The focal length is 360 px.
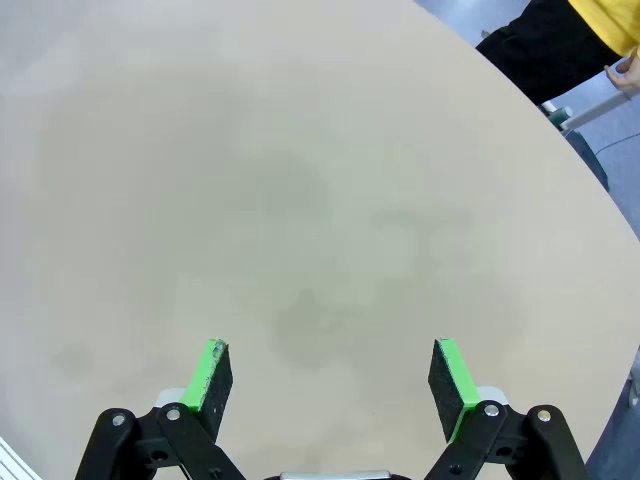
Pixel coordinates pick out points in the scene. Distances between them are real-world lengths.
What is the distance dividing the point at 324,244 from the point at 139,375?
0.170m

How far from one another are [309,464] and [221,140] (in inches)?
10.15

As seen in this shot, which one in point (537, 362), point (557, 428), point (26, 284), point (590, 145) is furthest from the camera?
point (590, 145)

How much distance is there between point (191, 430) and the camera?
0.278 feet

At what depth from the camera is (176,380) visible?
9.28 inches

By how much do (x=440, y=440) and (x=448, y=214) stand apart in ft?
0.625

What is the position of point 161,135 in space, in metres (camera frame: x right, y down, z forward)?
(-0.124, -0.087, 0.255)

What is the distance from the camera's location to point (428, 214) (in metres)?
0.283

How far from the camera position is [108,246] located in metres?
0.239

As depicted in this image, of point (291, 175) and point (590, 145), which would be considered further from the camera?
point (590, 145)

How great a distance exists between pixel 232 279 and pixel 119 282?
0.284 feet

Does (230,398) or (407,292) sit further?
(407,292)

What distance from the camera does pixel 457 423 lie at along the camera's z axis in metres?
0.100

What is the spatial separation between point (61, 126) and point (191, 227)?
15.6cm

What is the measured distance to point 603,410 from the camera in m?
0.299

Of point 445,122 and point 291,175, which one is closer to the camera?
point 291,175

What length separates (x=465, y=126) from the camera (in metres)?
0.300

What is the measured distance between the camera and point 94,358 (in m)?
0.227

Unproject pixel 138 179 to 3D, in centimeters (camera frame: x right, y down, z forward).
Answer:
(-13.9, -5.1, 24.8)

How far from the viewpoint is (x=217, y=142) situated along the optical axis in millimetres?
261

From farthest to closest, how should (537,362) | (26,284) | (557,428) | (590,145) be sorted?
(590,145) → (537,362) → (26,284) → (557,428)

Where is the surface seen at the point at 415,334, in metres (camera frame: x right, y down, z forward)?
(0.073, 0.068, 0.269)

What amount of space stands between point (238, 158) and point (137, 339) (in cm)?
15.4
